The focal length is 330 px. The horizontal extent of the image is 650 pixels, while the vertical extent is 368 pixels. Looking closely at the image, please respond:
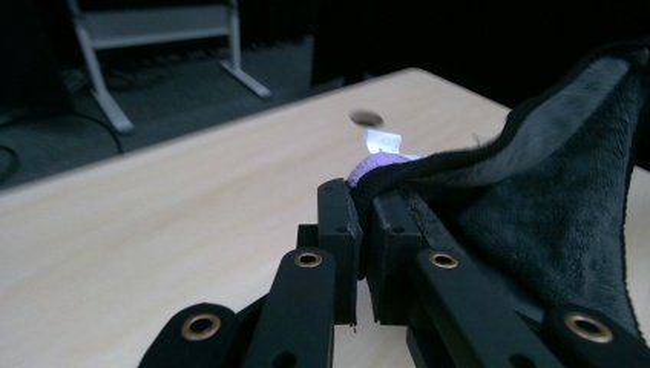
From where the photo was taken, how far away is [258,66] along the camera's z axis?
7.452 ft

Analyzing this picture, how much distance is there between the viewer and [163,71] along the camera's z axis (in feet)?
6.633

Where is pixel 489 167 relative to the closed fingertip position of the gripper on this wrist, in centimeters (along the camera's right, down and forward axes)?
(5.2, -1.4, 1.1)

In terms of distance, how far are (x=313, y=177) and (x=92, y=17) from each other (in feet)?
5.593

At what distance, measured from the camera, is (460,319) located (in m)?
0.054

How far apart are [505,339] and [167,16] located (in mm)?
2056

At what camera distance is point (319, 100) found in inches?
19.92

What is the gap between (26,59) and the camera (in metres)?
1.210

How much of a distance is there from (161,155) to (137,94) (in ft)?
5.584

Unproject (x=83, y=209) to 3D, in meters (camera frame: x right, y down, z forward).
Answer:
(-0.217, 0.022, 0.296)

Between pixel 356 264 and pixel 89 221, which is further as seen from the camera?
pixel 89 221

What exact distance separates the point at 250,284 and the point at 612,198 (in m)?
0.227

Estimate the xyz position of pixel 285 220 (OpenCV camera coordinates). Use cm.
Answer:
(-3.7, 3.4, 31.6)

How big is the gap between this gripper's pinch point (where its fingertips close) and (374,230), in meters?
0.026

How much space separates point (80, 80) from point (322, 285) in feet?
7.165

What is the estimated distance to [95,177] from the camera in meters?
0.328

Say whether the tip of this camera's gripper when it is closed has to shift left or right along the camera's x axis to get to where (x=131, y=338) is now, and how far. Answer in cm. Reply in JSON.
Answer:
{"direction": "left", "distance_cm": 13.9}

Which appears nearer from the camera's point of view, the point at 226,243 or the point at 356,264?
the point at 356,264

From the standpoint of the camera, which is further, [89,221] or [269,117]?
[269,117]

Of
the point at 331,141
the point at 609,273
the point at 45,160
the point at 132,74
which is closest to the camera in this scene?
the point at 609,273

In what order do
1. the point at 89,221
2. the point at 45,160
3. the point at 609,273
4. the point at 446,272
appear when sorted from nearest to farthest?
the point at 446,272
the point at 609,273
the point at 89,221
the point at 45,160

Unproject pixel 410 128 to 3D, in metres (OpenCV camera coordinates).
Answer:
(0.122, -0.081, 0.478)

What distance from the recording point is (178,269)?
0.863ft

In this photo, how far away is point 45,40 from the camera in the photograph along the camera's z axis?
1.168m

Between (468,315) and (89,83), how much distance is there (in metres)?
2.171

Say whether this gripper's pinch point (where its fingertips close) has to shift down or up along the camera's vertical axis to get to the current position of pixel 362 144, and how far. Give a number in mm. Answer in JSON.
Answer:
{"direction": "up", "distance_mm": 58}

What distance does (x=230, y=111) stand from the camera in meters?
1.762
